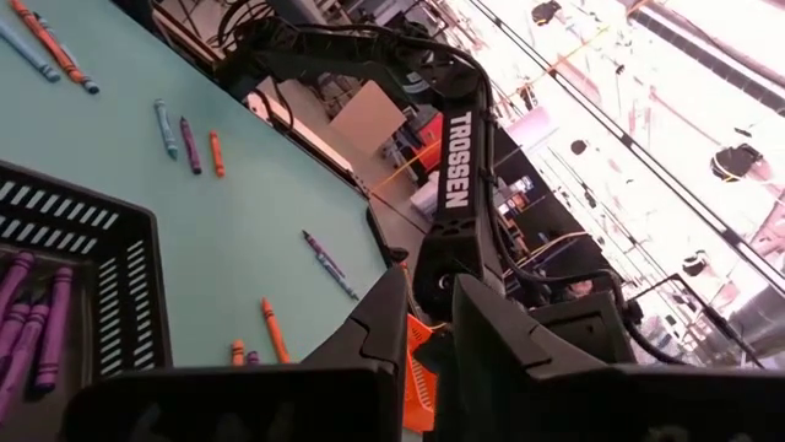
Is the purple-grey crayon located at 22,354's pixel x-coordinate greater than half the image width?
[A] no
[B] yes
[A]
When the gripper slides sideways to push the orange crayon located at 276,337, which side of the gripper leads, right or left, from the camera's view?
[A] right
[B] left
[B]
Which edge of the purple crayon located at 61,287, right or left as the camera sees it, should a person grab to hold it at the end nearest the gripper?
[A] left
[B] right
[B]
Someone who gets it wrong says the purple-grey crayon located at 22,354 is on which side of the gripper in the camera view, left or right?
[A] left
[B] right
[B]
